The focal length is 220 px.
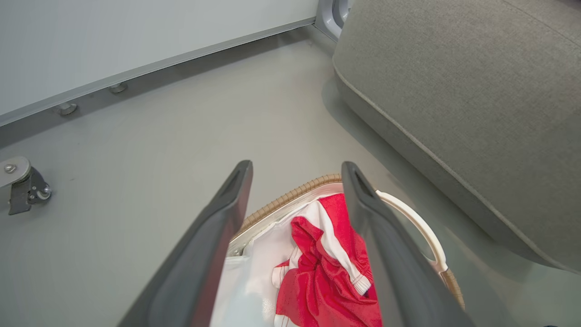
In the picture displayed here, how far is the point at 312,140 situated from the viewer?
49.9 cm

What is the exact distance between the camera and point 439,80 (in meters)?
0.307

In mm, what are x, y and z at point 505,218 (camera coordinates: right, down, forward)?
(332, 96, 328)

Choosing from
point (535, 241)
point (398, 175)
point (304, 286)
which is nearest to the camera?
point (304, 286)

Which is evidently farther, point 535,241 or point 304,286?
point 535,241

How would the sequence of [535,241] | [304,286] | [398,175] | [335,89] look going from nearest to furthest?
[304,286], [535,241], [398,175], [335,89]

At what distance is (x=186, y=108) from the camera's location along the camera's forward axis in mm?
497

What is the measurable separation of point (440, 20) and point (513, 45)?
8.8 cm

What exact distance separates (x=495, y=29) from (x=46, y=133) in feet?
2.501

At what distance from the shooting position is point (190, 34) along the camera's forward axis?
453mm

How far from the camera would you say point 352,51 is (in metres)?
0.399

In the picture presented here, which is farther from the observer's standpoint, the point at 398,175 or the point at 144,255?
the point at 398,175

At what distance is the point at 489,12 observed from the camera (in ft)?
0.816

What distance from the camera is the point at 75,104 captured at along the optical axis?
45.3 centimetres

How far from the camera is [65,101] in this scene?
39.5cm

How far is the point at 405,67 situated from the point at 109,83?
0.541 m

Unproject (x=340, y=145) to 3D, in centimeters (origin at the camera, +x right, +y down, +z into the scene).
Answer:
(11.2, -2.5, 50.1)

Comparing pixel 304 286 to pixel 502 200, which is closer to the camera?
pixel 304 286

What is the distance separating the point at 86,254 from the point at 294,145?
404 millimetres

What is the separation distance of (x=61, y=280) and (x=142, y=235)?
0.410 ft

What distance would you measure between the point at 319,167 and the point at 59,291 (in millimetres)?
468

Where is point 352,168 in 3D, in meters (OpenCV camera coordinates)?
(0.027, 0.005, 0.098)

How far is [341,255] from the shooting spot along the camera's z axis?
0.837 ft
